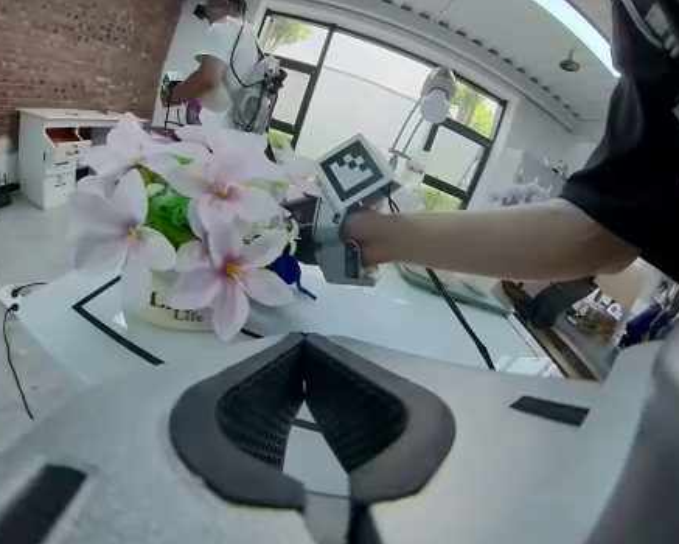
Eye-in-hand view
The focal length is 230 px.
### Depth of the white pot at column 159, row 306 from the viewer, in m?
It's about 0.178 metres away.

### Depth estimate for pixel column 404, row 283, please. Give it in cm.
Its depth is about 51.3 centimetres.

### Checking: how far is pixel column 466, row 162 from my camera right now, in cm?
It's roughly 292.7 centimetres from the lens.

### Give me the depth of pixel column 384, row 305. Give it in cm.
Around 40.8 centimetres.

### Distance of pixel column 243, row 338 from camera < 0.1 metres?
No

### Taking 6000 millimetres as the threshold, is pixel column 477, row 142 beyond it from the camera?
No

